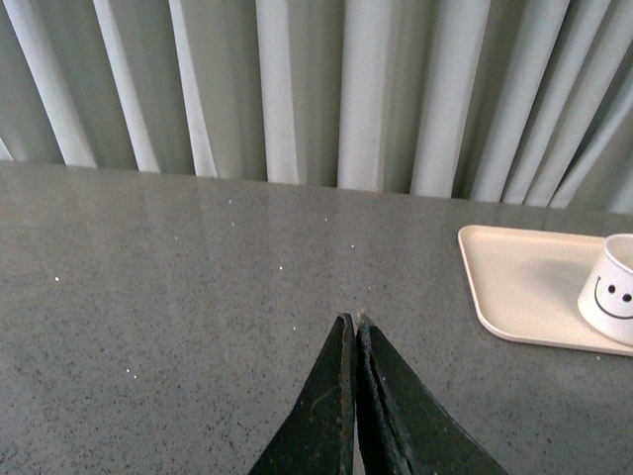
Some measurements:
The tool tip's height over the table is 226 millimeters.
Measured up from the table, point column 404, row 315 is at 0 millimeters.
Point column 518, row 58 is 227 millimeters above the table.
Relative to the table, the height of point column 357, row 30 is 253 millimeters.
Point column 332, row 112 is 126 millimeters above the table.
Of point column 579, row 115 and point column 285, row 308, point column 579, row 115 is higher.
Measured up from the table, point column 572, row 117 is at 153 millimeters.
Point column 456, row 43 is 243 millimeters above the table.
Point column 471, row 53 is 232 millimeters above the table.
